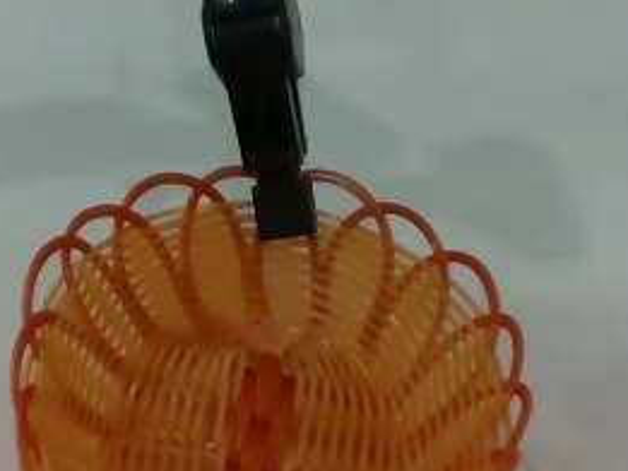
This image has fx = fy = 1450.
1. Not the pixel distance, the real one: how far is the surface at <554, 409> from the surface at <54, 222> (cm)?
I'd say 19.4 centimeters.
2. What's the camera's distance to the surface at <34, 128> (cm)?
It's 60.1 centimeters away.
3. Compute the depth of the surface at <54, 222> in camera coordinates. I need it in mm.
Roughly 543 millimeters from the viewpoint.
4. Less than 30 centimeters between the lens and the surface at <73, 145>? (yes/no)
no
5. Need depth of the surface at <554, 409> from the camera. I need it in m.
It's 0.497 meters away.
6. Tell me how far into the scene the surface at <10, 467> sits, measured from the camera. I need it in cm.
Roughly 43.0 centimeters from the viewpoint.
